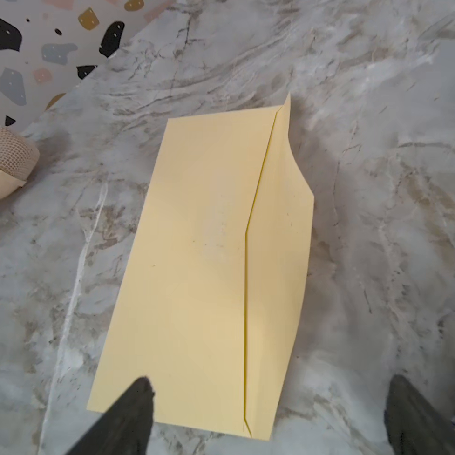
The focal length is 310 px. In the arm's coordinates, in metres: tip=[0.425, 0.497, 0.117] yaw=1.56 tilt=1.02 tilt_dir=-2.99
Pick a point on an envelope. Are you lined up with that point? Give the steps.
Envelope: pixel (198, 252)
Spot straight below the gripper: (309, 400)
Gap right in the picture ~ -0.072 m
Gap up in the picture ~ 0.086 m
Picture right, in the arm's axes = (cos(yaw), sin(yaw)) = (cos(1.56), sin(1.56)) = (0.011, 1.000)
Picture up, in the arm's axes = (-sin(yaw), cos(yaw)) = (-1.000, 0.011)
Move = gap right * picture right + gap up * picture up = -0.072 * (0.011, 1.000) + 0.086 * (-1.000, 0.011) = (-0.087, -0.071) m
Target = tip + move = (0.425, 0.497) + (-0.087, -0.071) = (0.338, 0.426) m
Length of the move = sqrt((-0.087)**2 + (-0.071)**2) = 0.112 m
Lined up (within 0.02 m)? 0.112 >= 0.02, so no
